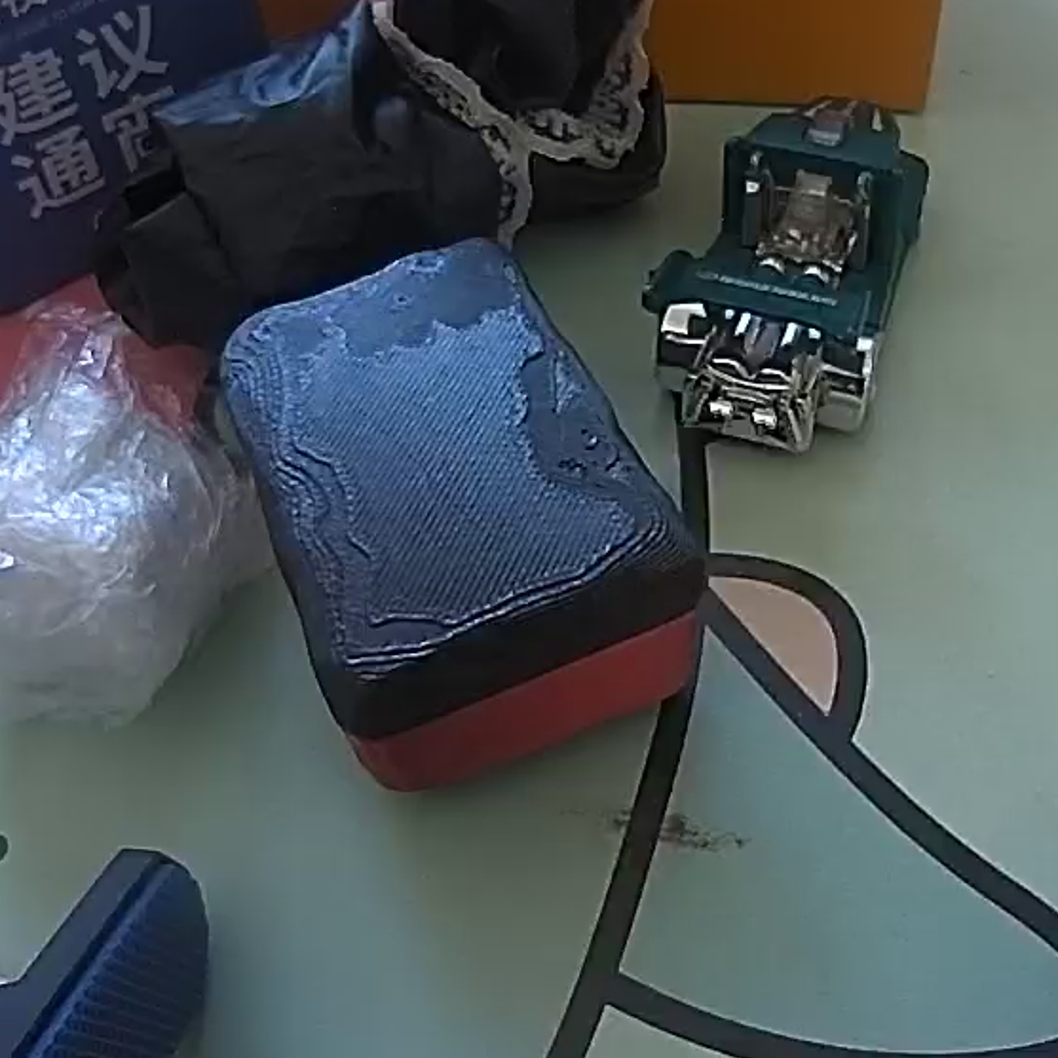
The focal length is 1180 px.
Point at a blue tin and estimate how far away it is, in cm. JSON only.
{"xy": [25, 44], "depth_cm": 14.7}
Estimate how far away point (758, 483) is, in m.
0.15
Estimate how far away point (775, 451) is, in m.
0.15
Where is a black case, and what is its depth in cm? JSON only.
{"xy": [470, 523], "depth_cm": 11.4}
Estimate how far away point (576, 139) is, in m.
0.16
